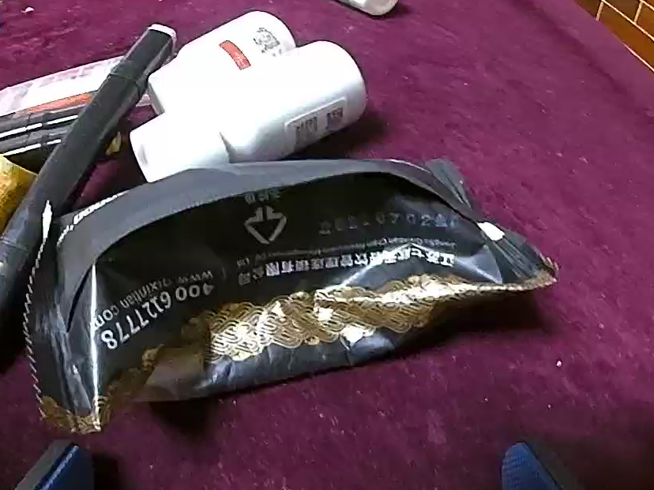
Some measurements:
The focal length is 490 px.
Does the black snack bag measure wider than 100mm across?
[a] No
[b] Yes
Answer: a
